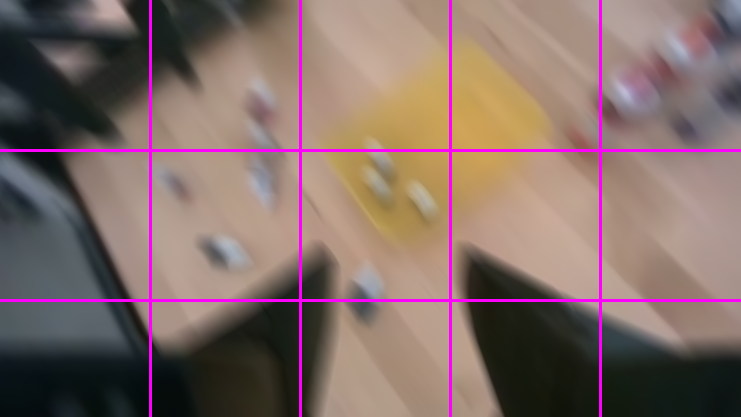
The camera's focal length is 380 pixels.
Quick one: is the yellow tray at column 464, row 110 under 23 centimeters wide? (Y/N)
Y

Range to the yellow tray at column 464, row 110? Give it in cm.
42.2

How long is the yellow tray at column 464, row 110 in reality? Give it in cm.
22.3

